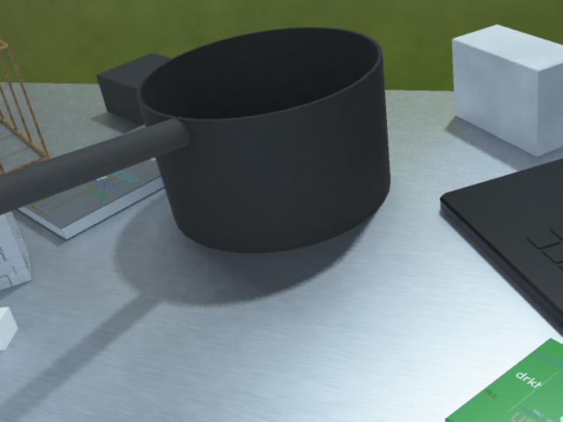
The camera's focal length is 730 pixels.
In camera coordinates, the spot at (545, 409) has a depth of 35.6 centimeters.
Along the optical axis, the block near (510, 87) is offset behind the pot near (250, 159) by 10.4 centimeters.
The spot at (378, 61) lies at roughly 55.7 centimeters from the camera.
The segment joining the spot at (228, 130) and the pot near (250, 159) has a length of 2.7 centimeters.
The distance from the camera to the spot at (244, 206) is 54.3 centimeters.
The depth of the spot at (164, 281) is 55.2 centimeters.
